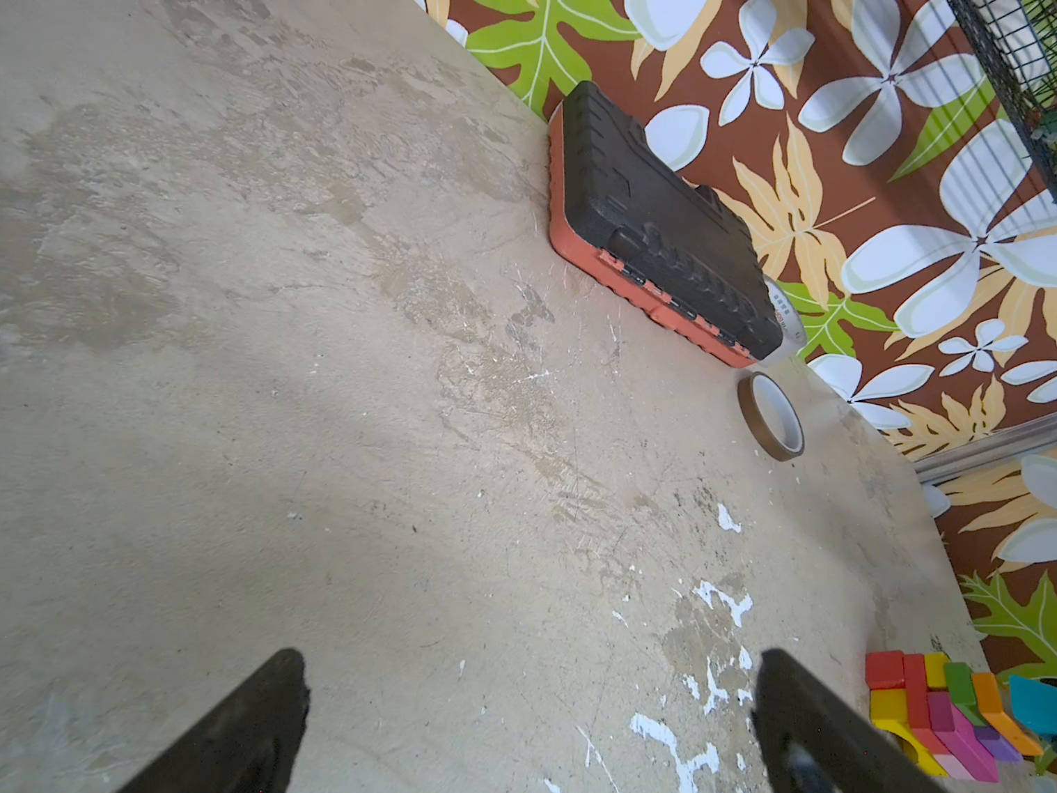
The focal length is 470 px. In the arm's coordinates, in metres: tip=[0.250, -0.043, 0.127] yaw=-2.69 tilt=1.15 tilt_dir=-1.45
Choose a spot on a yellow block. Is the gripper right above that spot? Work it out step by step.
Yellow block: at (889, 715)
Spot straight below the gripper: (338, 711)
Error right in the image ≈ 0.438 m
Error up in the image ≈ 0.002 m
Image right, in the arm's axes = (cos(yaw), sin(yaw)) = (cos(-2.69), sin(-2.69)) = (-0.900, -0.436)
Image up, in the arm's axes = (-sin(yaw), cos(yaw)) = (0.436, -0.900)
Move = error right × image right + error up × image up = 0.438 × (-0.900, -0.436) + 0.002 × (0.436, -0.900) = (-0.393, -0.193) m
New position = tip + move = (0.250, -0.043) + (-0.393, -0.193) = (-0.143, -0.236) m
Distance to move = √((-0.393)² + (-0.193)²) = 0.438 m
Lined up (within 0.02 m)? 0.438 ≥ 0.02, so no
